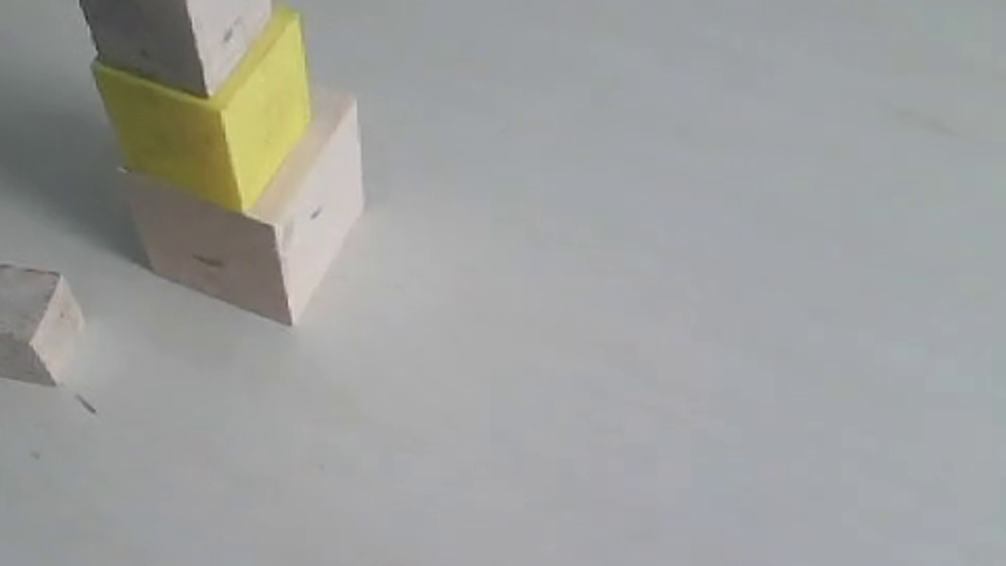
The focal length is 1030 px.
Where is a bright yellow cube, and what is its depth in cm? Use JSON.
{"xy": [220, 147], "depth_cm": 40.0}
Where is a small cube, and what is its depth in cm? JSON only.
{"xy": [19, 320], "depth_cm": 46.4}
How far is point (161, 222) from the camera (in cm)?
47.2
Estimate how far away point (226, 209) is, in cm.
43.7
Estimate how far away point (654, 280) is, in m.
0.500
